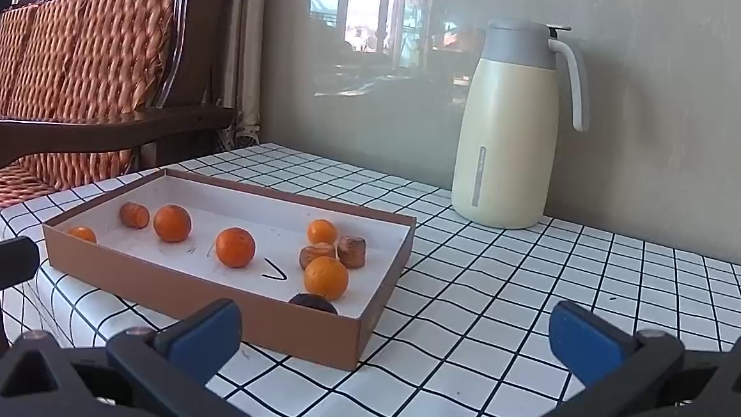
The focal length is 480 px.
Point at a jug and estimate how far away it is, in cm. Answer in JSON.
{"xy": [509, 125], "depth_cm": 59.6}
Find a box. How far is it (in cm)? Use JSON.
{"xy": [129, 263], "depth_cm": 35.1}
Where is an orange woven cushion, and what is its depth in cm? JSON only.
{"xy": [16, 185], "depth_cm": 96.3}
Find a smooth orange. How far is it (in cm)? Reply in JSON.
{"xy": [172, 222], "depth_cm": 47.1}
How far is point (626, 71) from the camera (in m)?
0.632
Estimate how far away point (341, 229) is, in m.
0.530
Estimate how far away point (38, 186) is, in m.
0.994
